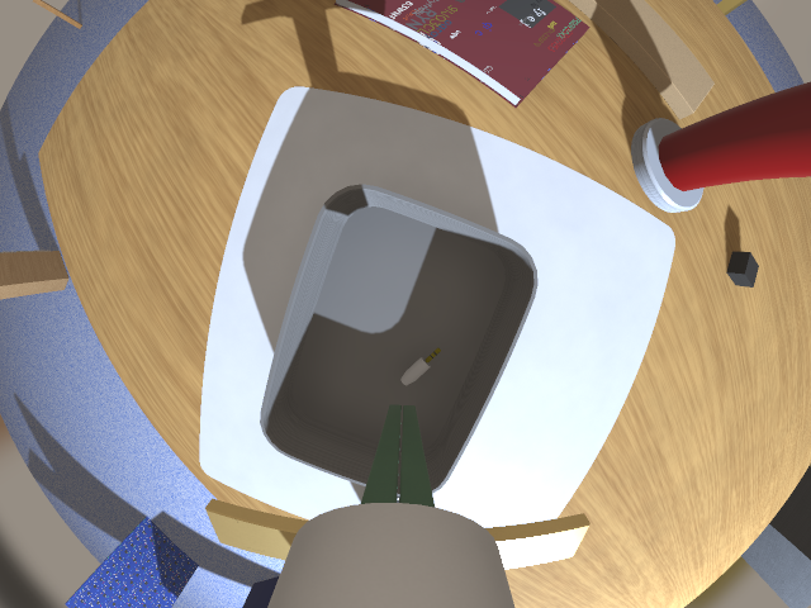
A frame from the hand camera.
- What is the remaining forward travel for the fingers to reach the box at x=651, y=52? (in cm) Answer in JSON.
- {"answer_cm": 5.0}
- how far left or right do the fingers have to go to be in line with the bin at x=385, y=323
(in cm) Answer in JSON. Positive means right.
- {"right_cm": -1.3}
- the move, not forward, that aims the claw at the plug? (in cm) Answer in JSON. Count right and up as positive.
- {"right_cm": 1.1, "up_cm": 0.3}
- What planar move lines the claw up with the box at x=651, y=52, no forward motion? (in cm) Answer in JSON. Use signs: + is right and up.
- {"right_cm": 24.3, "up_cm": 30.2}
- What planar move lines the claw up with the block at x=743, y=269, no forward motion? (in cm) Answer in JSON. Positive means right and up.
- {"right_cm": 35.9, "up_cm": 9.0}
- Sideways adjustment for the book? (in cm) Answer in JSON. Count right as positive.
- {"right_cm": 6.6}
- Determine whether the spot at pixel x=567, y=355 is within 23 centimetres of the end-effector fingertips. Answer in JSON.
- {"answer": true}
